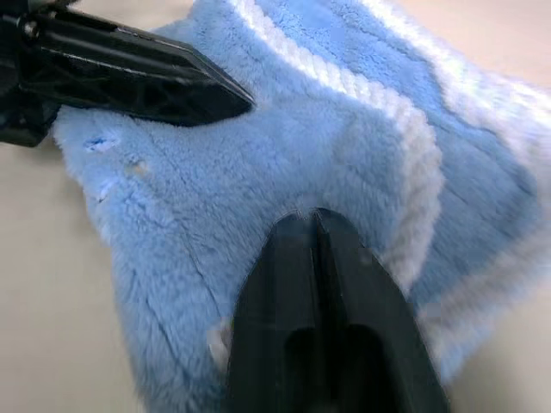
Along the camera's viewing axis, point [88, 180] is 3.8 inches out.
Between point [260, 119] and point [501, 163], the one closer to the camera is point [501, 163].
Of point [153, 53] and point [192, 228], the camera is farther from point [153, 53].
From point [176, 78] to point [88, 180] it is 1.7 inches.
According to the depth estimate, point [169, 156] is 4.2 inches from the camera.
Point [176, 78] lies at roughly 4.3 inches from the camera.
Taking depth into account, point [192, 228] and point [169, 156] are 1.2 inches apart.
